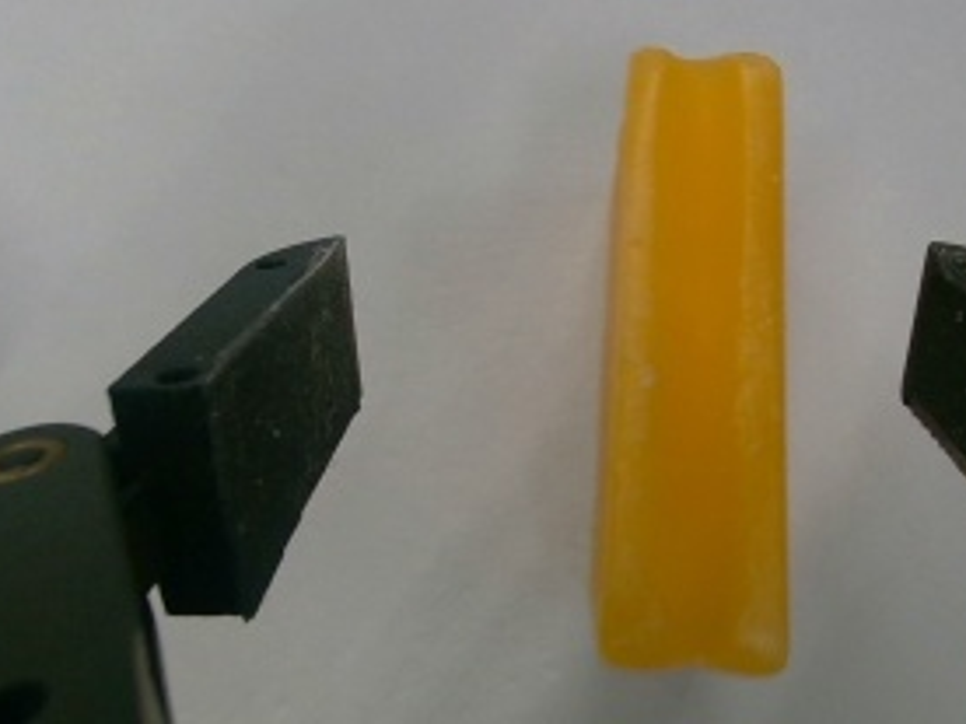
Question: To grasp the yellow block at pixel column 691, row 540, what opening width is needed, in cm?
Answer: 3.0

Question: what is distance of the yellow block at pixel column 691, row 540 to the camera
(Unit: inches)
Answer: 4.8

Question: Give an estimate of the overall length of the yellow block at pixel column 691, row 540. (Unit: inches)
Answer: 4.1

